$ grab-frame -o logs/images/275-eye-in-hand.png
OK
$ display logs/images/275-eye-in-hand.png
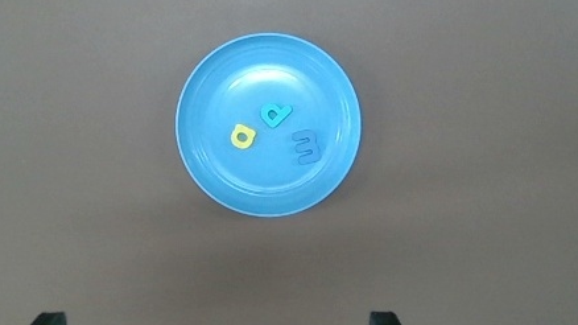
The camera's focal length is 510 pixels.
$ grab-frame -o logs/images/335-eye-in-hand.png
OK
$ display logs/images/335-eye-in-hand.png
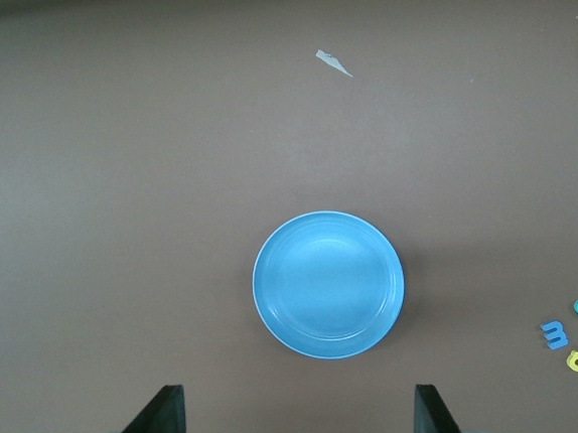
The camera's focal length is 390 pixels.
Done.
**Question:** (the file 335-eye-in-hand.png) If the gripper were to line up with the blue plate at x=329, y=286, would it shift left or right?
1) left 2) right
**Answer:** 2

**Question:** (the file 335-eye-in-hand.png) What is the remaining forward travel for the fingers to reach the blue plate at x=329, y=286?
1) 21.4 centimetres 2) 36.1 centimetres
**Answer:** 2

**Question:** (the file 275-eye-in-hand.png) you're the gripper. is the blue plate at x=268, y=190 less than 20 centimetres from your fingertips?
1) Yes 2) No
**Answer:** 2

